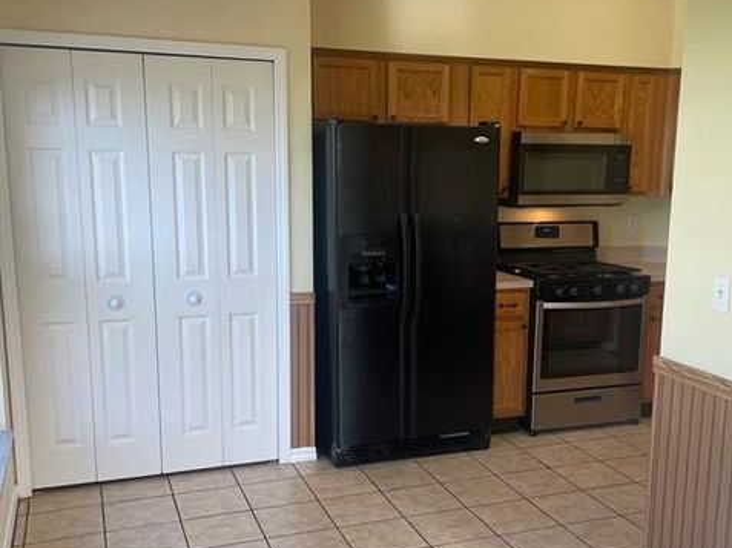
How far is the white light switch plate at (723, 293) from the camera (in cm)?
261.3
